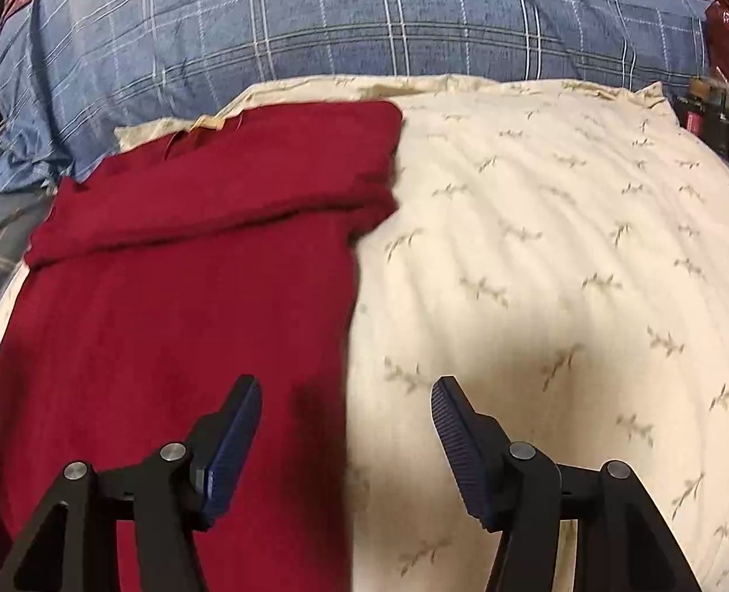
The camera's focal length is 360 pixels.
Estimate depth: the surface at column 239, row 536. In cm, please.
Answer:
Roughly 11.9 centimetres.
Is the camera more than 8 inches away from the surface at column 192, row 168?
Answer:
Yep
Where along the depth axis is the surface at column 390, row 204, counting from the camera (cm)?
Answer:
Close to 20.6 centimetres.
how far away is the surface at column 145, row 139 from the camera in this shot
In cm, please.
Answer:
Its depth is about 39.2 centimetres.
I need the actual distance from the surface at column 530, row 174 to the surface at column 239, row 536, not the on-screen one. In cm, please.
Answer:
About 26.6 centimetres.
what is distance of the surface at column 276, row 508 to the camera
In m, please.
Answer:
That's 0.125 metres.
